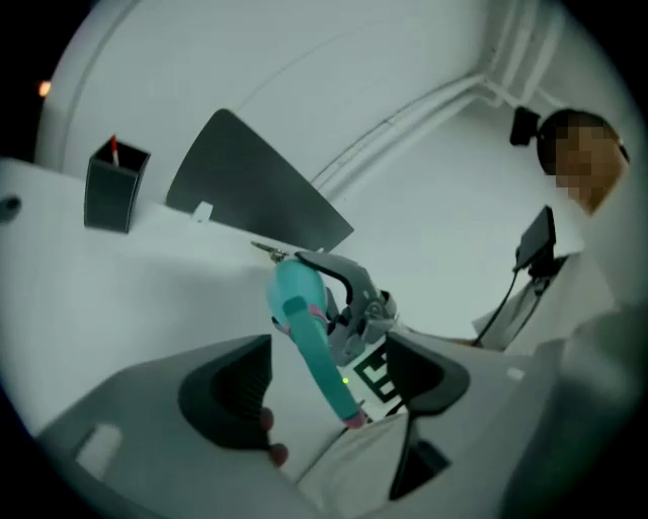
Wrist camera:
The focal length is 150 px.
1. Can you tell how far the point at (262, 279) is from the camera? Roughly is fine. Use a full sentence.
The range from the camera to the point at (262, 279) is 387 mm.
2. depth of the point at (281, 396)
Roughly is fine. Use a full sentence.
The point at (281, 396) has a depth from the camera of 216 mm.
3. Is the point at (252, 137) in excess of 600 mm from the lens? (yes/no)
No
4. need distance the point at (377, 131) to the point at (368, 359)
Roughly is fine. Use a full sentence.
The actual distance between the point at (377, 131) and the point at (368, 359) is close to 975 mm.
5. Which is nearer to the camera, would you say: the point at (377, 131) or the point at (346, 210)? Use a full sentence.
Between the point at (346, 210) and the point at (377, 131), the nearer to the camera turns out to be the point at (377, 131).
6. What's the z-distance of the point at (192, 218) from the camera? Roughly is fine. Use a full sentence.
The point at (192, 218) is at a depth of 294 mm.
7. The point at (368, 359): less than 320 mm from camera? (yes/no)
Yes
